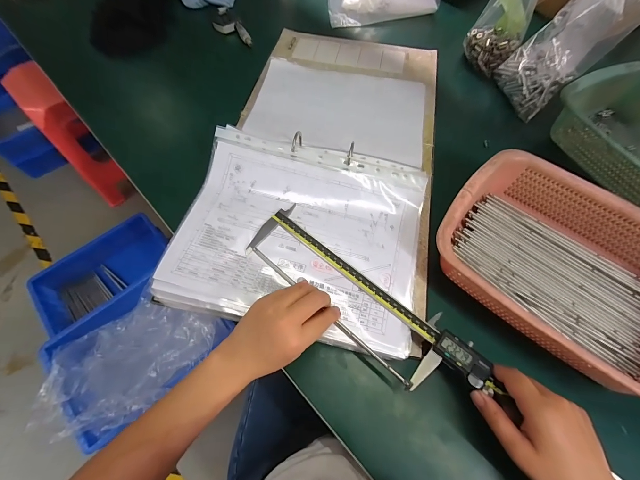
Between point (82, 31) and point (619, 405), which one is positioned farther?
point (82, 31)

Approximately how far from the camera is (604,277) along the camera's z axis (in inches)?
14.43

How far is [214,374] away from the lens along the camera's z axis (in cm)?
27.8

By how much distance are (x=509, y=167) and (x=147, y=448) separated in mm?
510

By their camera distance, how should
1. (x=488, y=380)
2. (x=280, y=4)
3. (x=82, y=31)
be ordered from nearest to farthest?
(x=488, y=380) < (x=82, y=31) < (x=280, y=4)

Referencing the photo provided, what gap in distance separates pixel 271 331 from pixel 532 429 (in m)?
0.25

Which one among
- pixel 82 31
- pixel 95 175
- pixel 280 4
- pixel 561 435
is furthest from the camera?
pixel 95 175

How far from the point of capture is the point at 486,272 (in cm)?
36.6

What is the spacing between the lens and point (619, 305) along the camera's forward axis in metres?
0.35

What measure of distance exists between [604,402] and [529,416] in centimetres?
13.8

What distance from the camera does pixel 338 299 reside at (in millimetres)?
339

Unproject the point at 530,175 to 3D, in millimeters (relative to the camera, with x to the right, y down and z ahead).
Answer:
(290, -89, 393)

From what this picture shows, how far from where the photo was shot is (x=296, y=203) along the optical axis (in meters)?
0.40

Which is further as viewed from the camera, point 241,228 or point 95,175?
point 95,175

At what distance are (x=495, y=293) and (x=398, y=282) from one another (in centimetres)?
10.1

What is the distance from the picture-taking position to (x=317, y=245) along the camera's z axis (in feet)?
1.21

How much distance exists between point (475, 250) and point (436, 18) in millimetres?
609

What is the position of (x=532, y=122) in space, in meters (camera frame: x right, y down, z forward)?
(0.409, -0.225, 0.548)

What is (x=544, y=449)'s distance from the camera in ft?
0.80

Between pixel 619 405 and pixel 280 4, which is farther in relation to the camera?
pixel 280 4

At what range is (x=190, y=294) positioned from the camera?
1.106 ft

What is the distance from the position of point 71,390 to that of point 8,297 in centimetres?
67.8

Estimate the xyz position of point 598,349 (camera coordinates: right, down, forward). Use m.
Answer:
(0.322, 0.126, 0.329)
